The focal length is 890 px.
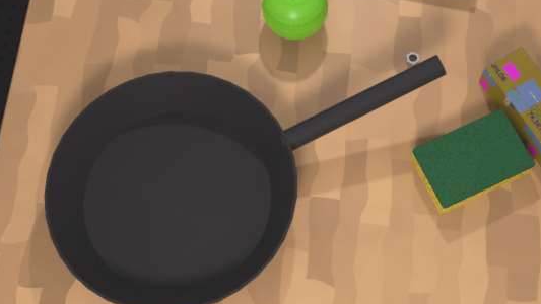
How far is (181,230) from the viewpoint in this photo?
885 mm

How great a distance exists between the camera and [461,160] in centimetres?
87.1

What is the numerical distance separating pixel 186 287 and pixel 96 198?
5.06 inches

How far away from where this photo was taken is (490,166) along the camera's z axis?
86.7 centimetres

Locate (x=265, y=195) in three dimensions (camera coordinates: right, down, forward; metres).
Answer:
(-0.005, 0.043, 0.893)

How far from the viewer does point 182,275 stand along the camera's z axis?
87.1 centimetres

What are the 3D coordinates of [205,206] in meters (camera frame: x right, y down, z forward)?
(-0.064, 0.054, 0.892)

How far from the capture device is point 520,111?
871mm

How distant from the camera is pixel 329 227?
0.883 meters

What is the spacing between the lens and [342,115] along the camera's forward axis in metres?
0.863

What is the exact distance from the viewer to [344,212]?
887 mm
